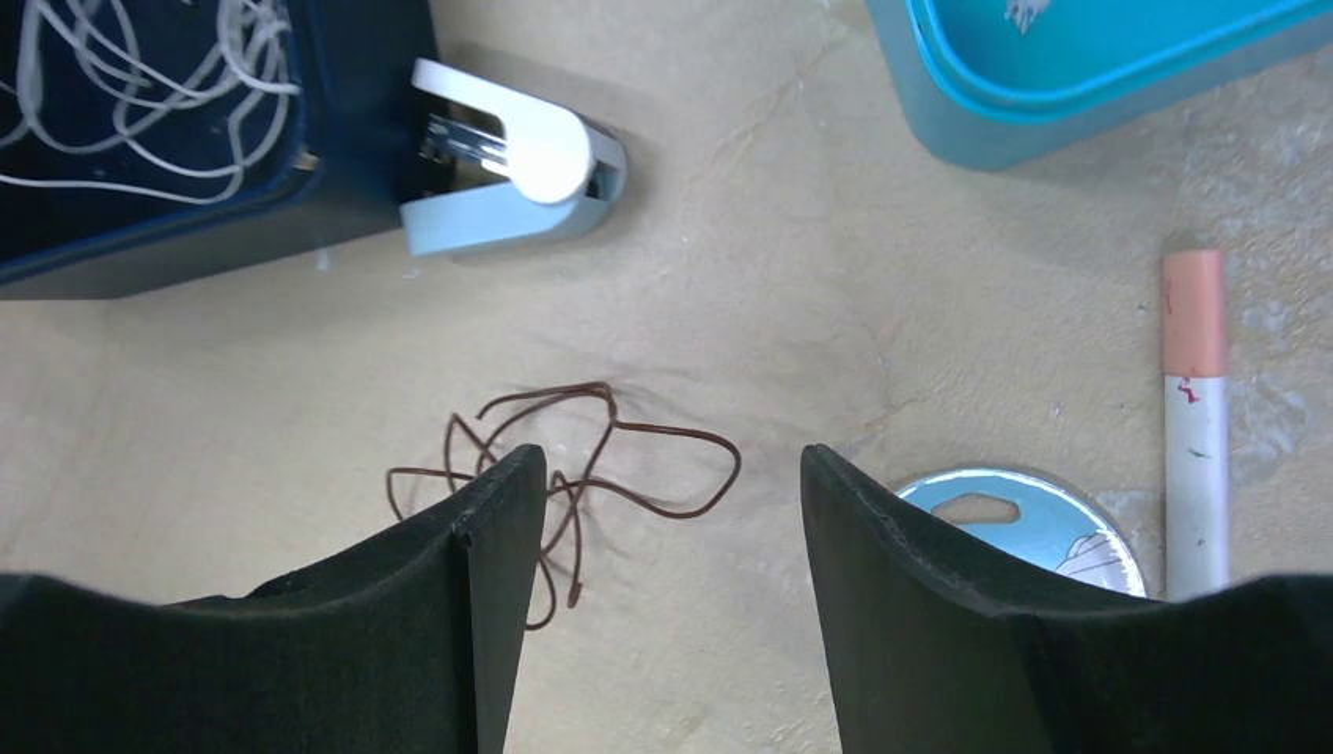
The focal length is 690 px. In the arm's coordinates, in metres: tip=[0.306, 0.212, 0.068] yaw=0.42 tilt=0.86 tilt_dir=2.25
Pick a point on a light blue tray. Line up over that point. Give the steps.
Light blue tray: pixel (1006, 93)
Spot straight below the gripper: (729, 424)
Offset right in the image ≈ 0.064 m
Offset up in the image ≈ 0.071 m
Image right, in the arm's axes = (cos(yaw), sin(yaw)) = (cos(0.42), sin(0.42)) = (0.913, 0.408)
Image up, in the arm's axes = (-sin(yaw), cos(yaw)) = (-0.408, 0.913)
Move = offset right · image right + offset up · image up = 0.064 · (0.913, 0.408) + 0.071 · (-0.408, 0.913) = (0.029, 0.091) m
New position = tip + move = (0.306, 0.212) + (0.029, 0.091) = (0.335, 0.303) m
Length of the move = √(0.029² + 0.091²) = 0.096 m
Already lined up (within 0.02 m)? 0.096 ≥ 0.02, so no
